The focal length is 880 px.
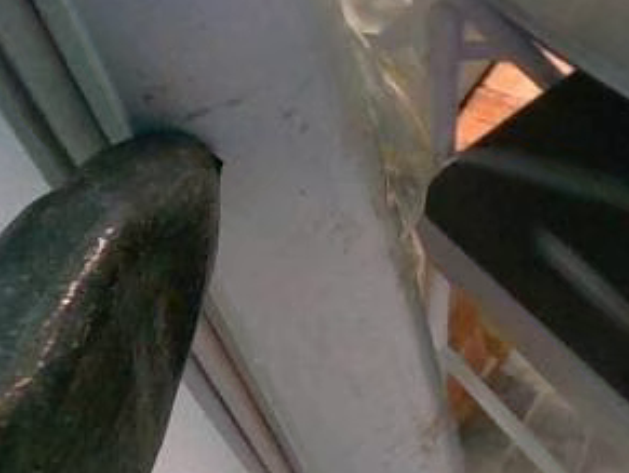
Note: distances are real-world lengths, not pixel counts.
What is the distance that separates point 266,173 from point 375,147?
0.96 inches

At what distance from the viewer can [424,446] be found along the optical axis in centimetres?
20.7

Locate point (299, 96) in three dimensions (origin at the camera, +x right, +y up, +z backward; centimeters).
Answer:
(-0.2, 1.7, -10.7)

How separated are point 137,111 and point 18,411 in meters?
0.04

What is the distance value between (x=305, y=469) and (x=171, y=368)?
0.341 feet

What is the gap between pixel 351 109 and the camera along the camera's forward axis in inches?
4.67

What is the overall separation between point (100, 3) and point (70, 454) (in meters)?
0.04

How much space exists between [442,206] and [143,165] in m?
0.48

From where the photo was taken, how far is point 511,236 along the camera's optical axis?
20.34 inches

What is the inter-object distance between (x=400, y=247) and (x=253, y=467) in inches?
2.16

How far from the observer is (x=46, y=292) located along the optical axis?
0.231 feet

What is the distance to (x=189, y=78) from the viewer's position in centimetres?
9.8

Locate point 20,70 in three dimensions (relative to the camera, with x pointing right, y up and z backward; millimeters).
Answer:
(-32, 19, -99)

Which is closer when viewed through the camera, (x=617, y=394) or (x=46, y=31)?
(x=46, y=31)

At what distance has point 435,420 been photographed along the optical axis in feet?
0.67

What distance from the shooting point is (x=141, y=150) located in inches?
3.53

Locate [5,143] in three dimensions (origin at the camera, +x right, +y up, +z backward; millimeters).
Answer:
(-36, 11, -109)

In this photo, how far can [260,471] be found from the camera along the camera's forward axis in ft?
0.60

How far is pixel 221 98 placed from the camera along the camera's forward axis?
10.2 centimetres
